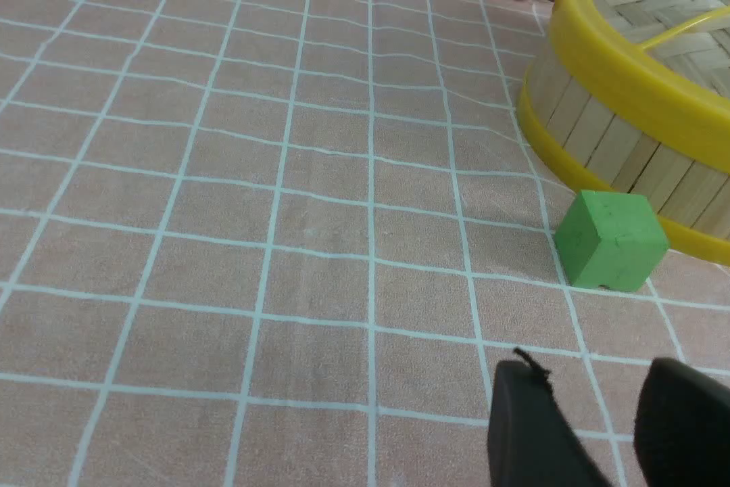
the basket at (613,146) vs the green cube at (609,240), which is further away
Return JSON.
Answer: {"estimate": "basket"}
Before I do anything, I need to know how wide the green cube at (609,240) is. (in cm) Return JSON.
Answer: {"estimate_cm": 5.4}
